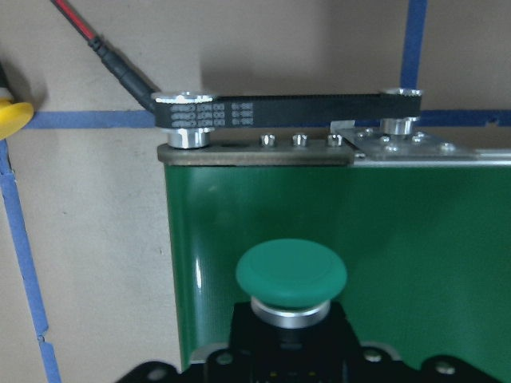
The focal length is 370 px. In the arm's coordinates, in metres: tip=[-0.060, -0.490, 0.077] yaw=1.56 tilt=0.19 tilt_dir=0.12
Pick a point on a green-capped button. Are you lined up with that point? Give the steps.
Green-capped button: pixel (288, 273)
Where the gripper would land: (273, 240)
Offset right in the image: about 0.000 m
Offset up in the image: about 0.032 m (measured in the arm's xy plane; from this camera angle, the point appears below the landing spot)
Image right, in the arm's axes = (cos(yaw), sin(yaw)) = (cos(1.56), sin(1.56)) = (0.011, 1.000)
Image up, in the arm's axes = (-sin(yaw), cos(yaw)) = (-1.000, 0.011)
Move = offset right * image right + offset up * image up = 0.000 * (0.011, 1.000) + 0.032 * (-1.000, 0.011) = (-0.032, 0.000) m
Target = tip + move = (-0.060, -0.490) + (-0.032, 0.000) = (-0.092, -0.490) m
Distance to move = sqrt((-0.032)^2 + 0.000^2) = 0.032 m
Lined up (within 0.02 m)? 0.032 >= 0.02, so no
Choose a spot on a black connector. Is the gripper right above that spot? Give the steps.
Black connector: pixel (128, 77)
Where the gripper would land: (273, 240)
Offset right in the image: about -0.079 m
Offset up in the image: about 0.104 m
Image right, in the arm's axes = (cos(yaw), sin(yaw)) = (cos(1.56), sin(1.56)) = (0.011, 1.000)
Image up, in the arm's axes = (-sin(yaw), cos(yaw)) = (-1.000, 0.011)
Move = offset right * image right + offset up * image up = -0.079 * (0.011, 1.000) + 0.104 * (-1.000, 0.011) = (-0.105, -0.078) m
Target = tip + move = (-0.060, -0.490) + (-0.105, -0.078) = (-0.165, -0.568) m
Distance to move = sqrt((-0.105)^2 + (-0.078)^2) = 0.131 m
Lined up (within 0.02 m)? 0.131 >= 0.02, so no
